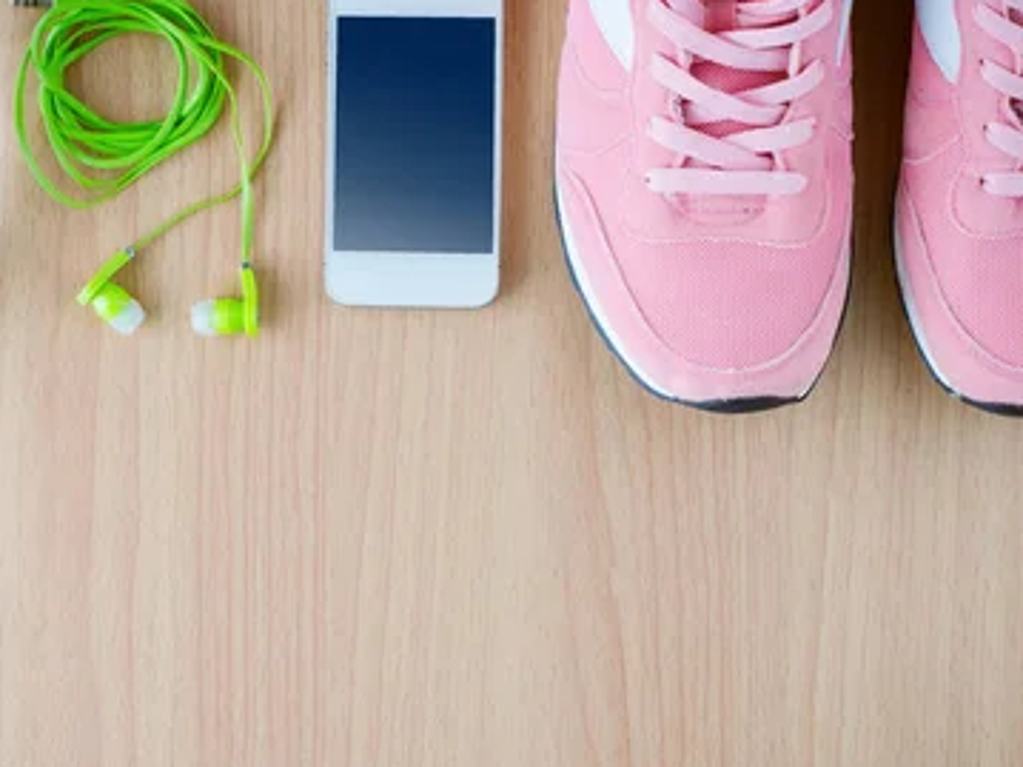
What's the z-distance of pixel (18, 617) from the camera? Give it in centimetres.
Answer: 54.0 cm
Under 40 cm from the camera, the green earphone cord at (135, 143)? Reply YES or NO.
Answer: NO
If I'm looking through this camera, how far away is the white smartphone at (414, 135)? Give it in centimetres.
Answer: 52.9 cm
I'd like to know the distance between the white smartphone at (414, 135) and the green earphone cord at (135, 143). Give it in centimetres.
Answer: 9.5 cm
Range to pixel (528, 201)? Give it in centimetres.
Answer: 53.4 cm
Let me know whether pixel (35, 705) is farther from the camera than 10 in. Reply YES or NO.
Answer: YES
